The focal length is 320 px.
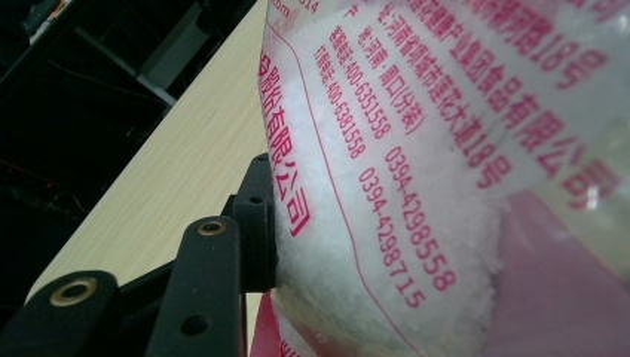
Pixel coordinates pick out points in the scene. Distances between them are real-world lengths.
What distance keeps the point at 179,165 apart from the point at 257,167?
326 millimetres

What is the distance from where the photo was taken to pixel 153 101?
162.8 cm

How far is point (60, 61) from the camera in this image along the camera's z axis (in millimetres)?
1352

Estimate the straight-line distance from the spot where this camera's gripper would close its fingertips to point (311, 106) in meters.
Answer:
0.050

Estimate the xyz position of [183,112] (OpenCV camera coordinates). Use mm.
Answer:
(-178, -90, 436)

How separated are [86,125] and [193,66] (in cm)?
55.8

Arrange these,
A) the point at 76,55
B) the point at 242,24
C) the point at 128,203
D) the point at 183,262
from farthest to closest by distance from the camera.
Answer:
the point at 76,55 > the point at 242,24 > the point at 128,203 > the point at 183,262

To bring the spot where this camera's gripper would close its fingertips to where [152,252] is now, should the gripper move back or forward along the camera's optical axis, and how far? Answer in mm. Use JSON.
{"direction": "forward", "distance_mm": 207}

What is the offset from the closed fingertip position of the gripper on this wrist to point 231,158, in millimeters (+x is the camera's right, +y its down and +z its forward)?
(-94, -22, 212)

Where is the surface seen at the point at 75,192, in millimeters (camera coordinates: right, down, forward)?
(-1189, 68, 1585)

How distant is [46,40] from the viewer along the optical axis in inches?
35.77

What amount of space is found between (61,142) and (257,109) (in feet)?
5.033

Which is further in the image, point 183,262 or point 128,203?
point 128,203

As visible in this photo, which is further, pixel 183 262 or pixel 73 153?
pixel 73 153

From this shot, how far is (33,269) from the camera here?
1190 mm

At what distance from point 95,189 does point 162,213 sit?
64.54 inches

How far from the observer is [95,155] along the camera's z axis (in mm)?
1540

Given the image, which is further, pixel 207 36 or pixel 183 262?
pixel 207 36

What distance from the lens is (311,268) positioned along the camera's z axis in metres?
0.057

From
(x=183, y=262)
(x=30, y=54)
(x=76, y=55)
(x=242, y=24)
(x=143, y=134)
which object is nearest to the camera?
(x=183, y=262)

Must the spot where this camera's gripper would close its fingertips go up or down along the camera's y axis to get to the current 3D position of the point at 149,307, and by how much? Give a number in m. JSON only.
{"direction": "down", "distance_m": 0.019}

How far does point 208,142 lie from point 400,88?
1.105 ft

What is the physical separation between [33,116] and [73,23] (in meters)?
0.641

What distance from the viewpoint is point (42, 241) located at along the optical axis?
4.018ft

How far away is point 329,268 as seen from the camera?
0.179ft

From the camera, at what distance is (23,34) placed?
1.293 m

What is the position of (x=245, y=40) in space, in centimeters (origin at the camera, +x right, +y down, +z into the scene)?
(-9.5, -18.8, 43.9)
